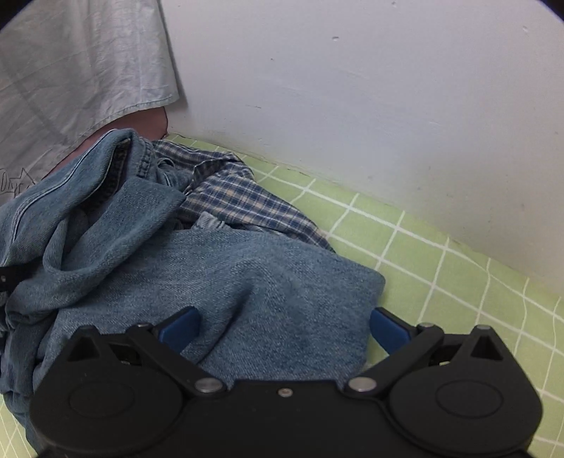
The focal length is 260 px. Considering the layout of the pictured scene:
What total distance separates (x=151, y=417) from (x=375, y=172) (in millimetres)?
222

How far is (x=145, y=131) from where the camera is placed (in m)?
0.321

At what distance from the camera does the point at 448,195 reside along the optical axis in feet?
0.601

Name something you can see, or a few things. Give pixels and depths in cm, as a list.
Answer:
- white painted wall (353, 106): 17.8 cm
- light green bedsheet (441, 254): 19.1 cm

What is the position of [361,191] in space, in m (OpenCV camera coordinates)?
(0.066, -0.052, 0.234)

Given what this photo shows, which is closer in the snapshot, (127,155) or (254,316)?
(254,316)

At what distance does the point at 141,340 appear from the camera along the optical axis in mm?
73

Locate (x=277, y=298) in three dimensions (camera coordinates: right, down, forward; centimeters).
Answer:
(-0.6, 2.7, 14.1)

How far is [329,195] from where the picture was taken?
0.238 meters

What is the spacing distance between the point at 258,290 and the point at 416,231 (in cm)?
14.4

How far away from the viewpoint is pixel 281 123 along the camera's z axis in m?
0.231

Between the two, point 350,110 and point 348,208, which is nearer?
point 350,110

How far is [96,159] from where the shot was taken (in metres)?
0.160

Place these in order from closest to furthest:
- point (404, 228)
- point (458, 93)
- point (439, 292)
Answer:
1. point (458, 93)
2. point (439, 292)
3. point (404, 228)

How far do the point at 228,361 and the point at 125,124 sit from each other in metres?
0.352

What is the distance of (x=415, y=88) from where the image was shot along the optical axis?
0.138m

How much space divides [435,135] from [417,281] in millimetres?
108

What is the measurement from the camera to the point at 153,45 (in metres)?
0.201
